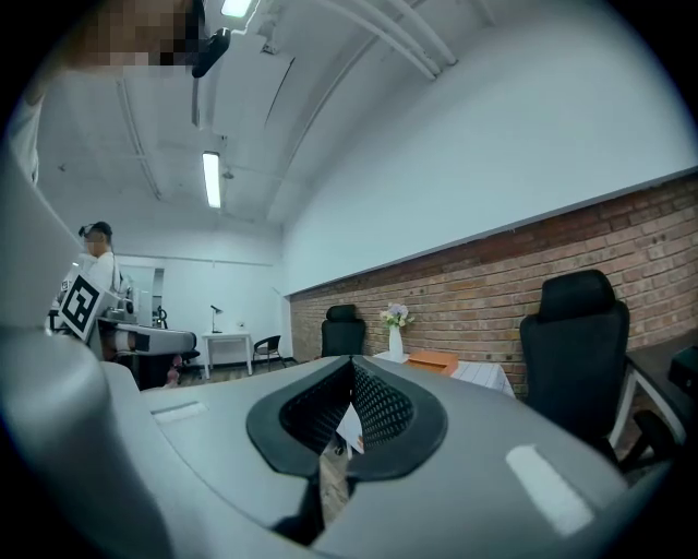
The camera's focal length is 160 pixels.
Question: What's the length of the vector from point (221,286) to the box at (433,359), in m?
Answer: roughly 3.633 m

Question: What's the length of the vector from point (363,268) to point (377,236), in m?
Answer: roughly 0.280 m

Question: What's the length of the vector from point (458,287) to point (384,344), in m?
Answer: roughly 0.739 m

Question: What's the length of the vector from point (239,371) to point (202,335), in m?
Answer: roughly 0.906 m

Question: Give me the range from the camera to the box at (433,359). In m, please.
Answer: roughly 0.768 m

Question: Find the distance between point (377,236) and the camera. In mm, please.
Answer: roughly 1212 mm

